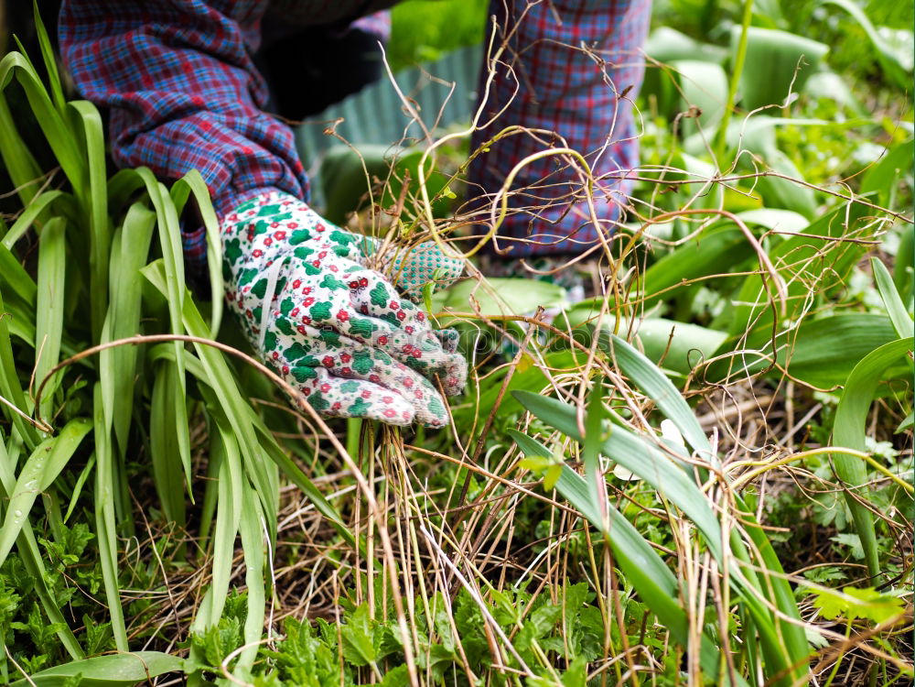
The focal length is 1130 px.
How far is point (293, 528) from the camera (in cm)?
77.7
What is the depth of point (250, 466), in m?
0.676
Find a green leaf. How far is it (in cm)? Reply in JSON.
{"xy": [774, 64], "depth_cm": 103.9}
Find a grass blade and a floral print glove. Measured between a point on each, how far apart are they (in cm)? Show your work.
Grass blade: at (106, 520), depth ≈ 65.0 cm
Floral print glove: at (337, 314), depth ≈ 65.7 cm
Offset in the image plane ≈ 17.8 cm
Depth offset = 65.7 - 65.0 = 0.7 cm
Distance = √(offset in the image plane² + depth offset²) = √(17.8² + 0.7²) = 17.8 cm
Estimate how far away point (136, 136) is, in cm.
77.3
